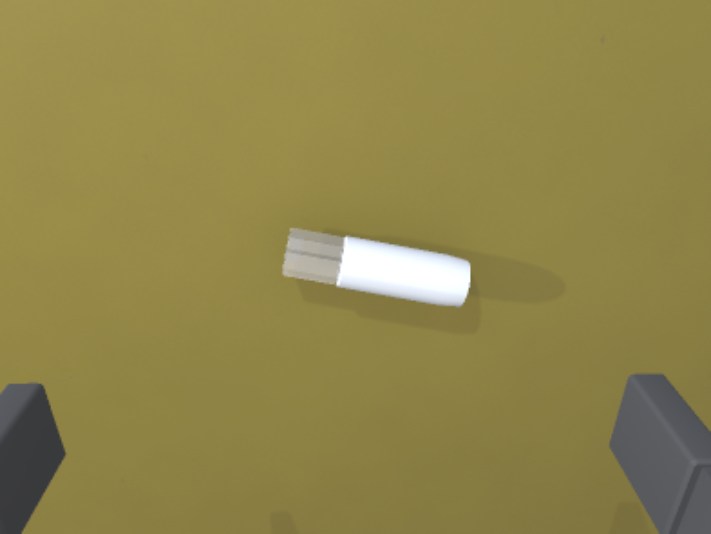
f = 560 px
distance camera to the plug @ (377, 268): 14.8 centimeters.
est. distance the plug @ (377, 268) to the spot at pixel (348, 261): 0.8 centimeters.
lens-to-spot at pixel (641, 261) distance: 16.2 centimeters.
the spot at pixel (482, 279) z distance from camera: 16.5 centimeters.
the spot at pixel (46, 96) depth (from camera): 14.2 centimeters.
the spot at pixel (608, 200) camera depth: 15.4 centimeters.
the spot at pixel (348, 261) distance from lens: 14.8 centimeters.
